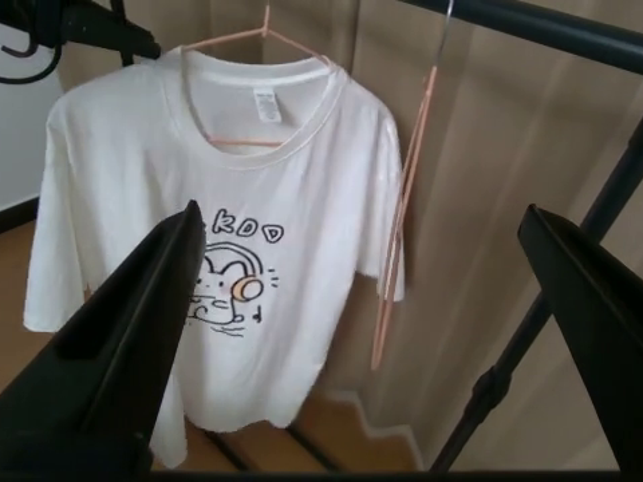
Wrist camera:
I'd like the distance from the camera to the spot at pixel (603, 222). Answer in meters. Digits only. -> 0.326
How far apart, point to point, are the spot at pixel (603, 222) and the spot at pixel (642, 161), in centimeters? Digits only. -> 5.4
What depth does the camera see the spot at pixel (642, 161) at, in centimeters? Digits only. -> 29.3
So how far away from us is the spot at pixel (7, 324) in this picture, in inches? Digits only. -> 53.3
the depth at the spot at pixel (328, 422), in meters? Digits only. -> 1.263
